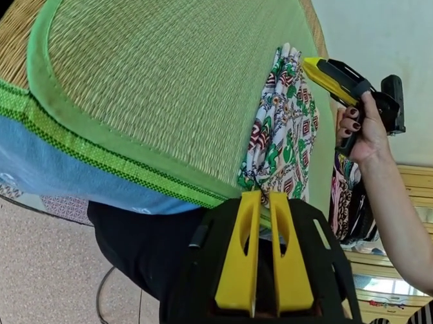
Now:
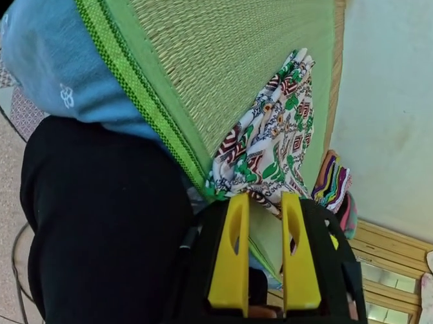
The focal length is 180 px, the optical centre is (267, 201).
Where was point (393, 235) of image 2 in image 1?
[426, 171]
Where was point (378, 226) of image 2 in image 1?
[409, 165]
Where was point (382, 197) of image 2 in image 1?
[404, 137]
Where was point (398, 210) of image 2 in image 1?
[424, 146]
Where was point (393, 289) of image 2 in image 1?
out of view
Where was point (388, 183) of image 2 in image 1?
[406, 123]
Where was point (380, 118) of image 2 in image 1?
[377, 65]
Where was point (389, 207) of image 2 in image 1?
[414, 145]
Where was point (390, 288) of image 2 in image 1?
out of view
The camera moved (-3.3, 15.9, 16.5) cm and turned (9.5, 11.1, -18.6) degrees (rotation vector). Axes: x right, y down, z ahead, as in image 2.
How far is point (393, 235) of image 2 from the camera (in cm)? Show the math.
Same point in image 1: (426, 171)
Lens distortion: too large to triangulate
Depth by eye ≈ 336.6 cm
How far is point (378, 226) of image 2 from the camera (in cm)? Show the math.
Same point in image 1: (409, 165)
Lens distortion: too large to triangulate
Depth by eye ≈ 353.7 cm
